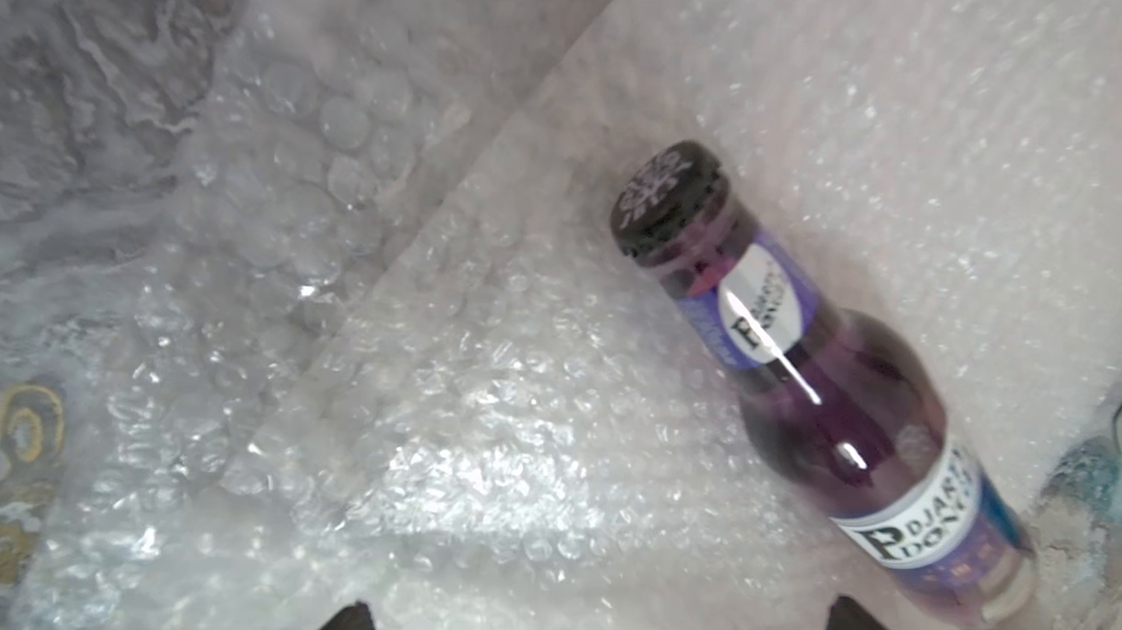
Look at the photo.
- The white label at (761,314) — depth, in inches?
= 4.9
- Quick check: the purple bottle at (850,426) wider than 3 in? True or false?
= false
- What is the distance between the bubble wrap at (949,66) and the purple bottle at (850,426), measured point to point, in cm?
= 12.8
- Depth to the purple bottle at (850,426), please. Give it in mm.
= 139
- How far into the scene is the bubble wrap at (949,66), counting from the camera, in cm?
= 17.4
